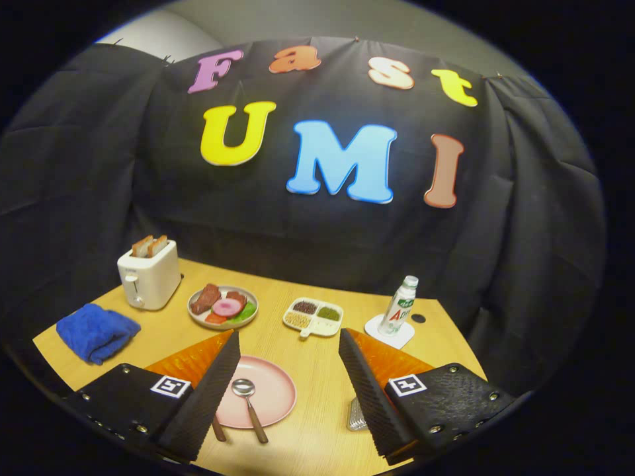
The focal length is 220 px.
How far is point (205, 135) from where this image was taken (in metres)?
0.652

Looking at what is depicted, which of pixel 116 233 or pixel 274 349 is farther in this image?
pixel 116 233

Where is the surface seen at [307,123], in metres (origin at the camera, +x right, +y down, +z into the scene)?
(-0.022, -0.436, 0.630)

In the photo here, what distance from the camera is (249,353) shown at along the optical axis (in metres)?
0.377

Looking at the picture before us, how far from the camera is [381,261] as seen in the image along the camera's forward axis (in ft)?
2.456

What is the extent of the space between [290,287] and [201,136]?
0.732 metres

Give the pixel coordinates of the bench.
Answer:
(321, 423)

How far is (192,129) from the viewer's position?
2.121 feet

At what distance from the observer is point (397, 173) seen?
0.658m

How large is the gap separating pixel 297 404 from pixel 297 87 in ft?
3.272

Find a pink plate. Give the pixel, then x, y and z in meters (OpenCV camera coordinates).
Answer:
[268, 396], at (-0.074, 0.313, 0.268)

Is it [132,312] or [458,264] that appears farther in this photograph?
[458,264]

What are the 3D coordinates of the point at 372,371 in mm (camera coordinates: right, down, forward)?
(29, 72, 82)

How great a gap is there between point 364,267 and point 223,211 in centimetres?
56.3

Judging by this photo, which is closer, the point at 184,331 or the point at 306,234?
the point at 184,331

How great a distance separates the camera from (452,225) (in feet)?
2.253

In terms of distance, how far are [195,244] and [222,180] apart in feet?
1.070

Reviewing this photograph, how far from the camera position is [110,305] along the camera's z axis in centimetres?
35.5

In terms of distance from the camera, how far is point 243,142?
66.0cm
